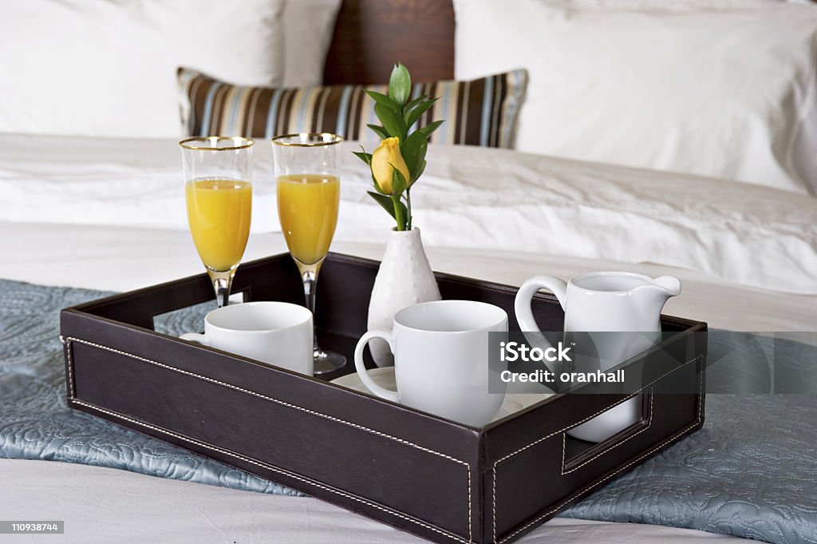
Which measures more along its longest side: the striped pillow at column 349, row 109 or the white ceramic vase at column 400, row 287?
striped pillow
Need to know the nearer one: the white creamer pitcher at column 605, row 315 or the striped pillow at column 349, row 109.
white creamer pitcher
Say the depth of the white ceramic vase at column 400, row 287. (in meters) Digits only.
1.26
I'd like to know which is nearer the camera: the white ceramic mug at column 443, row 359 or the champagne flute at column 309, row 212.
white ceramic mug
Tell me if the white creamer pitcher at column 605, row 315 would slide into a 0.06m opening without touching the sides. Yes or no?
No.
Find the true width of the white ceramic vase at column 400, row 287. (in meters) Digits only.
0.06
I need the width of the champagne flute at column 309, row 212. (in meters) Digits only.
0.05
